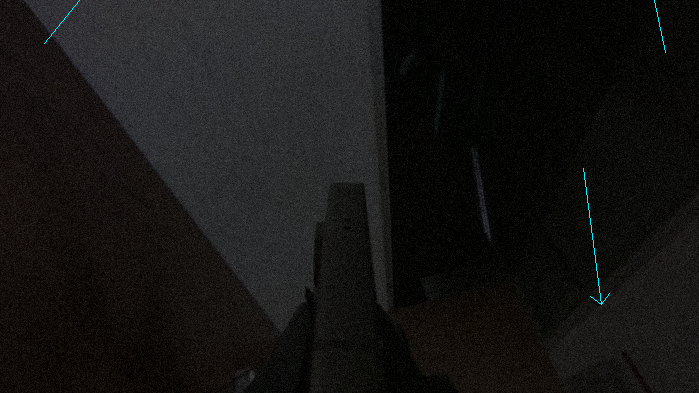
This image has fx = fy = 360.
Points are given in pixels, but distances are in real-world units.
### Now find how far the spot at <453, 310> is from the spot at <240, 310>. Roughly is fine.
65 centimetres

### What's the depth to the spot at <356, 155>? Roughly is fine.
62 centimetres

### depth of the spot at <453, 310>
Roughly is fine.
111 centimetres

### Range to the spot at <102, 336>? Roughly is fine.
37 centimetres

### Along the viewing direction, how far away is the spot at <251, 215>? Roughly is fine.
69 centimetres

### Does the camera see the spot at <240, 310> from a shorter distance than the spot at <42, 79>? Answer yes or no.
no

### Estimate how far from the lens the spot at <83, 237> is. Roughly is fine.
37 centimetres

